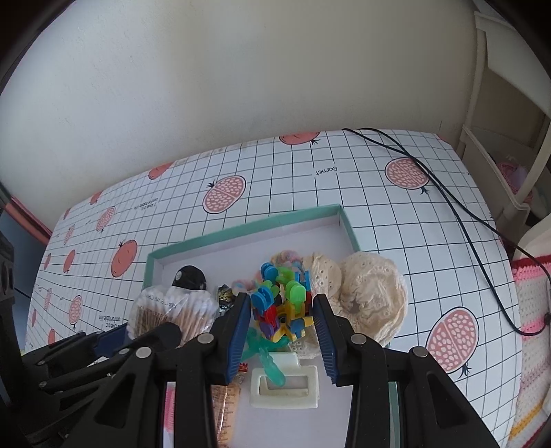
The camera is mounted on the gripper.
What is the true 3D distance from the spot at 290,261 to the spot at 286,64, in centimeters? Leave out the unit.
32.3

Point to the plain cream wall, then give the depth in centimeters.
241,86, 29.7 cm

